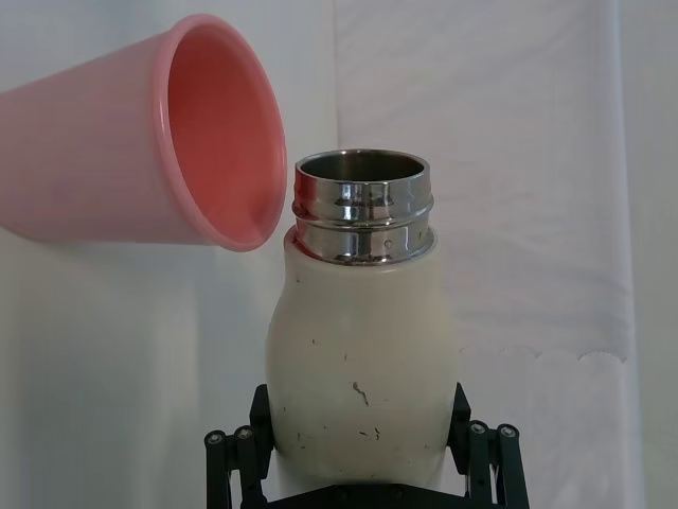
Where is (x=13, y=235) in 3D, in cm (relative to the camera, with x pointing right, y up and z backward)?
(-11.2, 0.9, -14.1)

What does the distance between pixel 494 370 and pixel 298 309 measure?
14.69 inches

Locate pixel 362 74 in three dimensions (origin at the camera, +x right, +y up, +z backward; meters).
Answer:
(0.024, 0.222, -0.496)

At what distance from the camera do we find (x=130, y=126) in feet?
0.325

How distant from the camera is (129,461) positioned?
18.2 centimetres

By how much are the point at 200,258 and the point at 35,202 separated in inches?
4.65

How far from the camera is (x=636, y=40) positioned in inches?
19.33

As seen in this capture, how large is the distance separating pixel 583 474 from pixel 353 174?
0.432 metres

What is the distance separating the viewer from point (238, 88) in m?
0.144

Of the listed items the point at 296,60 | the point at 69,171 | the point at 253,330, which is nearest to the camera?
the point at 69,171

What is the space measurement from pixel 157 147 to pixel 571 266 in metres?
0.425

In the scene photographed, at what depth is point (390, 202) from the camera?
0.365ft

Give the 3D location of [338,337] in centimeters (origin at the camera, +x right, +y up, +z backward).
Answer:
(-0.1, -2.2, -12.1)

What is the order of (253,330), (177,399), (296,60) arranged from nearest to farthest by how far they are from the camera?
(177,399) → (253,330) → (296,60)

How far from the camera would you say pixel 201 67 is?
0.135m

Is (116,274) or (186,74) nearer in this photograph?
(186,74)

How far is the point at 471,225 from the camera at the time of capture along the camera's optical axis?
0.452 m

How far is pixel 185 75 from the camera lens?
13.8cm

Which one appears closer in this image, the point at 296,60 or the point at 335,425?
the point at 335,425

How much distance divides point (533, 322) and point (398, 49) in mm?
340

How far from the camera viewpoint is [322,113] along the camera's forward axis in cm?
45.5

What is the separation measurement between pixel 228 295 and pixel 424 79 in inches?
13.72

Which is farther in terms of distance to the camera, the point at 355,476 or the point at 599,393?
the point at 599,393
